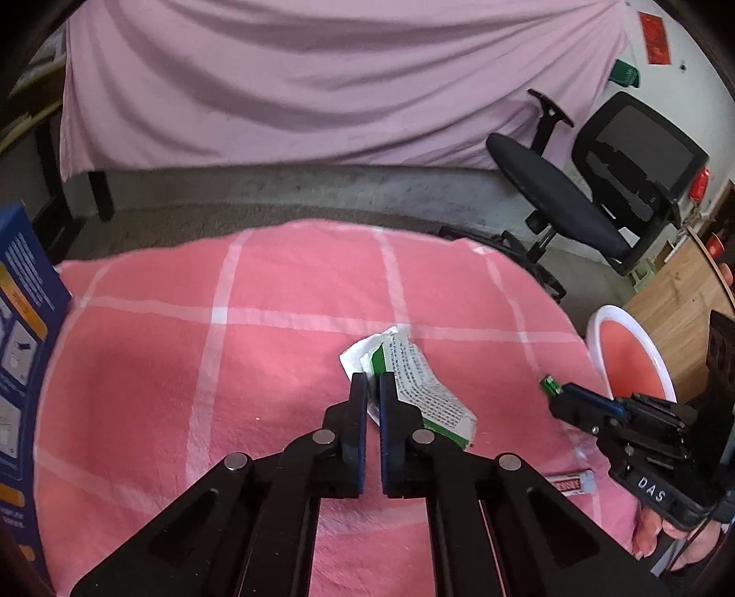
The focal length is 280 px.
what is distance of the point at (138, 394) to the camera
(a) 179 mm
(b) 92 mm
b
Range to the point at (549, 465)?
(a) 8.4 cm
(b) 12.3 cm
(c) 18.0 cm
b
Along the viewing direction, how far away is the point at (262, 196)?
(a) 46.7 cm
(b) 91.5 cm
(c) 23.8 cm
b
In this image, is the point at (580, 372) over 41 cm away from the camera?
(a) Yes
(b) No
b
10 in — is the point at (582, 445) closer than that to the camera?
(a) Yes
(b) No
a
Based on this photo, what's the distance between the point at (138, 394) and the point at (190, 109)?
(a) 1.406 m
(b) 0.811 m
b
